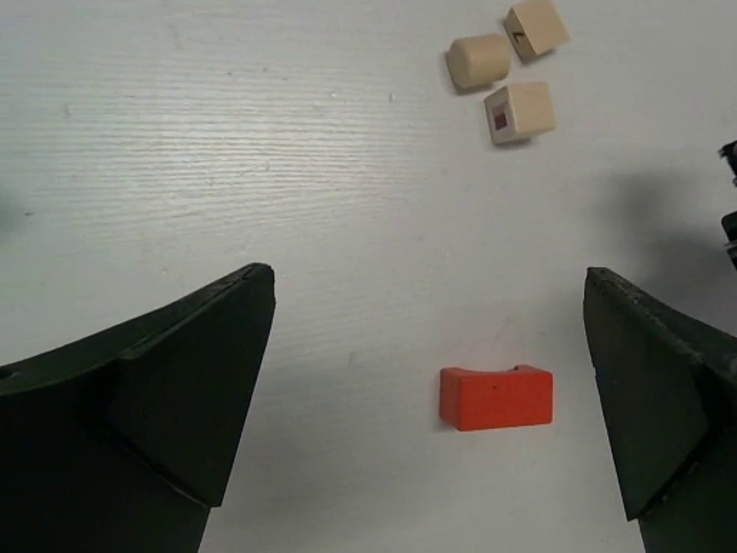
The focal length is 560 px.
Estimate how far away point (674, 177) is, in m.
0.414
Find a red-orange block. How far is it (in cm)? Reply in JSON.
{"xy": [494, 397], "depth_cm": 31.3}
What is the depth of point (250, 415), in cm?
29.1
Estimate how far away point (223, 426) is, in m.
0.118
